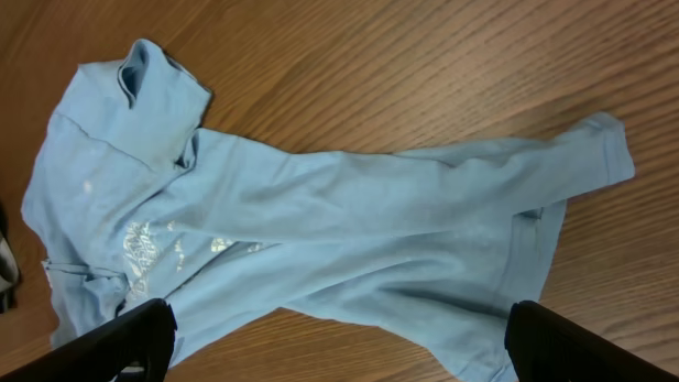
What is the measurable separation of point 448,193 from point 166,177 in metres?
0.286

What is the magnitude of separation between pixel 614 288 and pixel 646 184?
0.074 metres

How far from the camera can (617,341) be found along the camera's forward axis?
24.8 centimetres

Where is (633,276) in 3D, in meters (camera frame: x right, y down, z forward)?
(0.199, 0.058, 0.239)

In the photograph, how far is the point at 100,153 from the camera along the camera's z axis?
428mm

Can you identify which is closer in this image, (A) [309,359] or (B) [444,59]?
(B) [444,59]

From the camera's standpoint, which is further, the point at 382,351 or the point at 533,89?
the point at 382,351

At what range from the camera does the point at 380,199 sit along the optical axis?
0.285m

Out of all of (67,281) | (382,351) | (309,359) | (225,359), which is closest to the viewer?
(382,351)

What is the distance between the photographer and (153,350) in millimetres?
86

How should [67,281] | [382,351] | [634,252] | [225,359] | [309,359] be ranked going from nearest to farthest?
[634,252], [382,351], [309,359], [225,359], [67,281]

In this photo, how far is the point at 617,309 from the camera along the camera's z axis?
0.245 meters

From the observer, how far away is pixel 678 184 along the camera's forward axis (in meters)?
0.222

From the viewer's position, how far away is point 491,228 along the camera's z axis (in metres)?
0.262

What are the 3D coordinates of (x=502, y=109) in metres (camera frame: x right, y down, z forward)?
(0.117, -0.059, 0.255)

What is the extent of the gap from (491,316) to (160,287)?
1.112ft

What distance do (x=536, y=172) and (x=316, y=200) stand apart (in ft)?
0.550

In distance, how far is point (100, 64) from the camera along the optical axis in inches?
15.83

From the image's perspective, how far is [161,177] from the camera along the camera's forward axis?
1.239ft

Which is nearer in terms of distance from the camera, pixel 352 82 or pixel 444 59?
pixel 444 59

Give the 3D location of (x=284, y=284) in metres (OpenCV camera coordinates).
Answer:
(-0.050, 0.084, 0.324)

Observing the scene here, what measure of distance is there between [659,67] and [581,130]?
6.6 cm

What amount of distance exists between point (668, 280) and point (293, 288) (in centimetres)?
27.2
